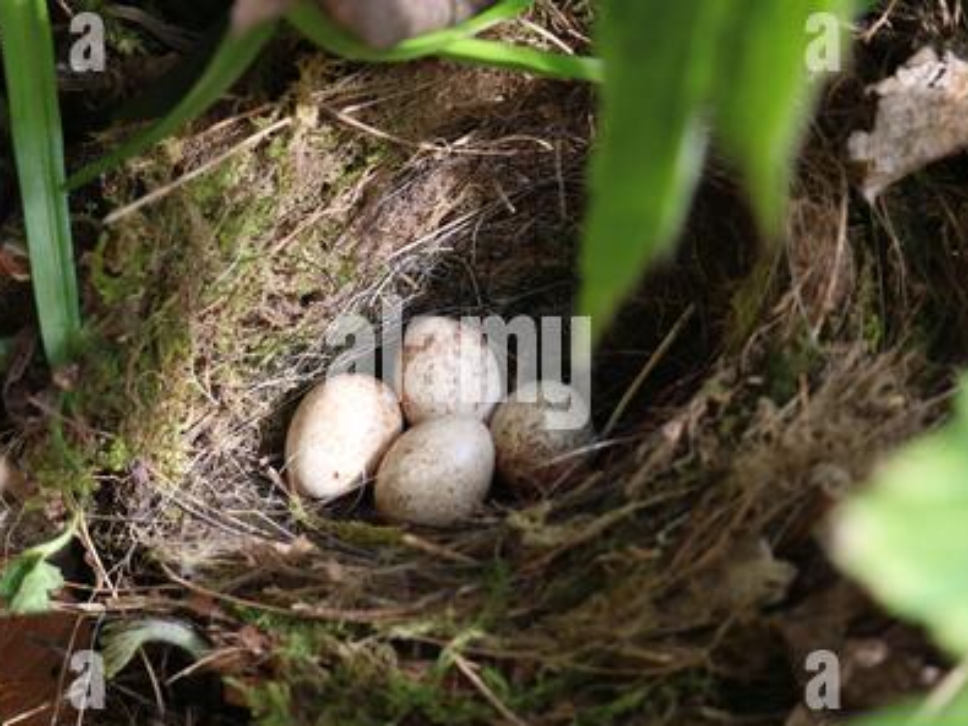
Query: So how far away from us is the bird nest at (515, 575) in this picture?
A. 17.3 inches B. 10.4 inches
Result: B
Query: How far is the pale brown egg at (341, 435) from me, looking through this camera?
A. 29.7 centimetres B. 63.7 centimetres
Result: A
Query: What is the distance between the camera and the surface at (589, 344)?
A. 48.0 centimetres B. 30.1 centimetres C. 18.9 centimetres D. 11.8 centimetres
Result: B
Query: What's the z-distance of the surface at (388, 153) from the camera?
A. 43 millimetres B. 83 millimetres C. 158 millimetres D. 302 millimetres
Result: D
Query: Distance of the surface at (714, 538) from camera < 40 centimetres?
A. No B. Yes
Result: B
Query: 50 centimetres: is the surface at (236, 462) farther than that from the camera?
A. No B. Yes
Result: A
